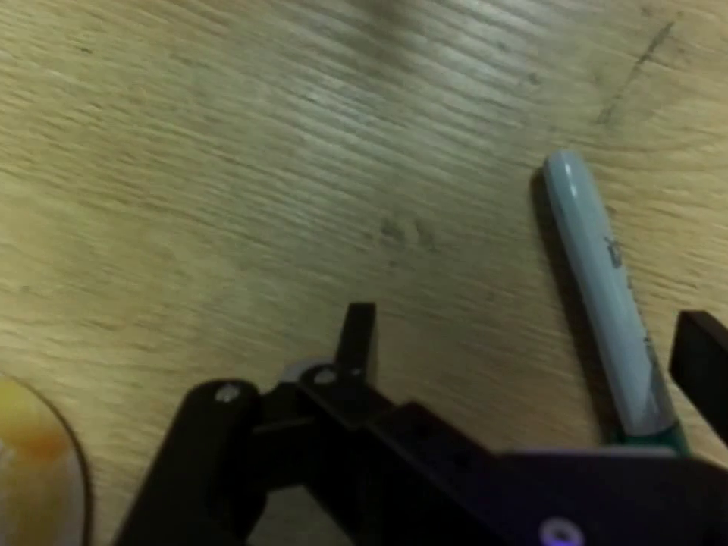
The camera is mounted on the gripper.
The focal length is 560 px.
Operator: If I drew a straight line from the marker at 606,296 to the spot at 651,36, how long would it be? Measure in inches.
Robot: They're about 3.6 in apart.
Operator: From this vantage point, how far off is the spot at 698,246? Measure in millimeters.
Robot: Somewhere near 177 mm.
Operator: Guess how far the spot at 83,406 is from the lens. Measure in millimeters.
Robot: Around 173 mm.
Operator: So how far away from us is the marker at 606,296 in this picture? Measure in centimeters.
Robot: 16.0 cm, roughly.
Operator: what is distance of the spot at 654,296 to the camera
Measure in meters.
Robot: That's 0.176 m.
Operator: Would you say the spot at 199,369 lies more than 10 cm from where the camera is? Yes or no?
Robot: yes
